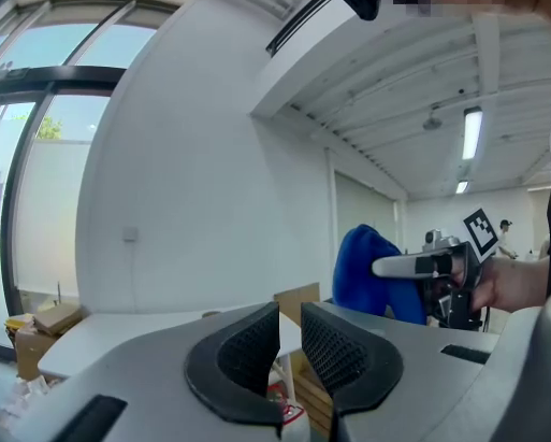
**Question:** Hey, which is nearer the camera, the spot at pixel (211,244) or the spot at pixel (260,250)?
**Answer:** the spot at pixel (211,244)

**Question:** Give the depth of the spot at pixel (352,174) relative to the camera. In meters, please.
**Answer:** roughly 2.54 metres

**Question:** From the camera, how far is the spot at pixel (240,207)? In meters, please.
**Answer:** roughly 1.28 metres

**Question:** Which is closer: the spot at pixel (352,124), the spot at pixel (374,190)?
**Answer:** the spot at pixel (352,124)

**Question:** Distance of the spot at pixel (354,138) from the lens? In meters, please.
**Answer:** roughly 1.99 metres

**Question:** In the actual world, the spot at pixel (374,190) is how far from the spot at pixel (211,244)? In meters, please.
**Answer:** roughly 3.49 metres

